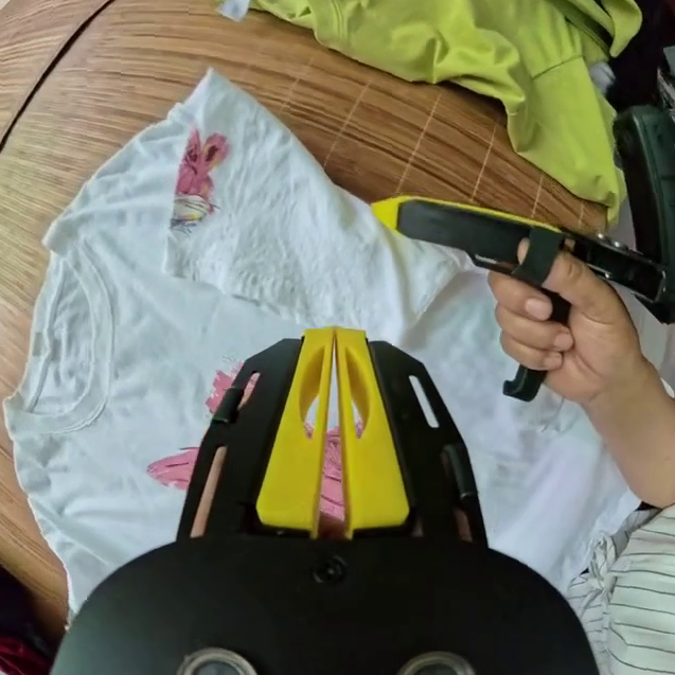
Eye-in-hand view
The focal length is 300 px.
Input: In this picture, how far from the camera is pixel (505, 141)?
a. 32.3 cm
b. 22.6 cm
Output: a.
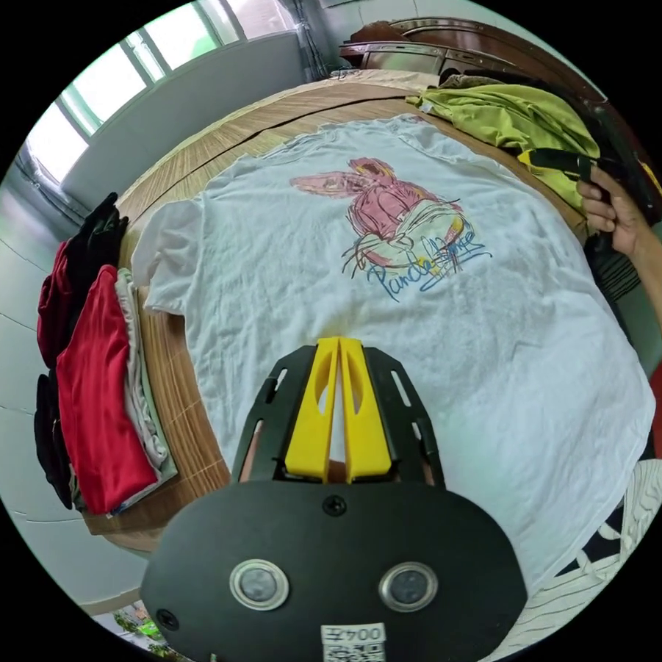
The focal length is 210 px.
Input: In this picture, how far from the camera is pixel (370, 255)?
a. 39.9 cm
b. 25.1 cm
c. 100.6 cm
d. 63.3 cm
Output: b.
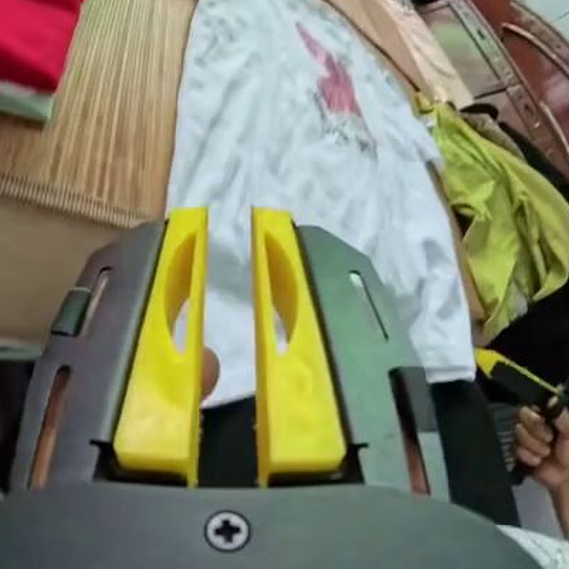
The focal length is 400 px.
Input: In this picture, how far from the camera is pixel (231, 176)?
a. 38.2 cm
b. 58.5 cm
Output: a.
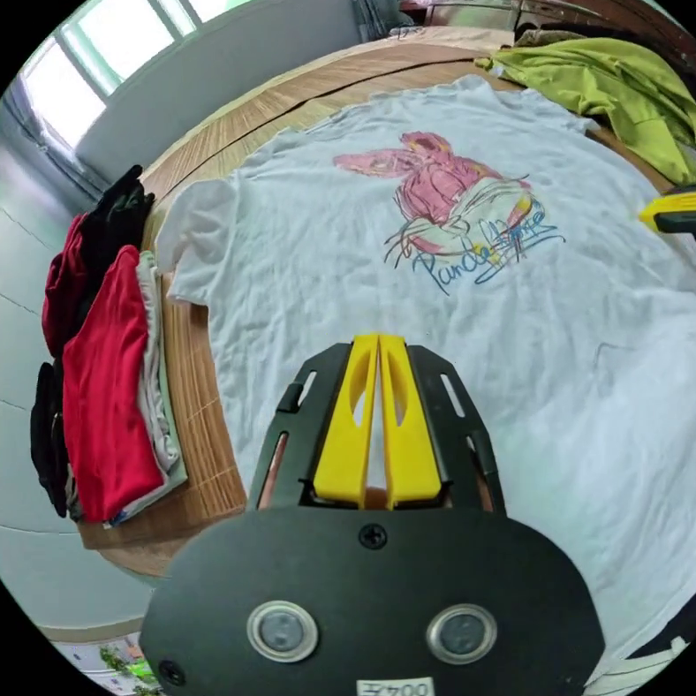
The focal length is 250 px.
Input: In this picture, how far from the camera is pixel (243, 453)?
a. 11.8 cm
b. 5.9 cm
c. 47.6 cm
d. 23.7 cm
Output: d.
